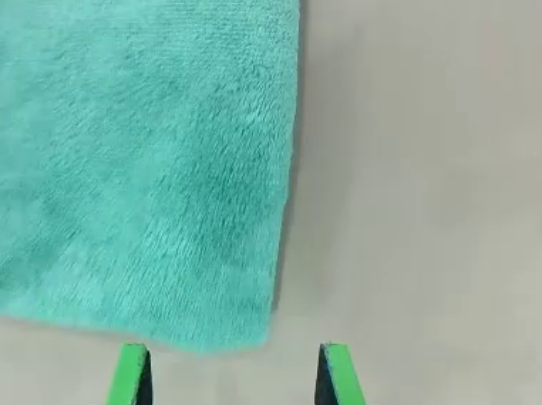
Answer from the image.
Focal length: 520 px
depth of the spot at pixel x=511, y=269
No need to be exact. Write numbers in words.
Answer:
Twenty-two centimetres
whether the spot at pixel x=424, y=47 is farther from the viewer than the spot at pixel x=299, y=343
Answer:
No
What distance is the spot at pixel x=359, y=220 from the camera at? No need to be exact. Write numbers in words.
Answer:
Twenty-two centimetres
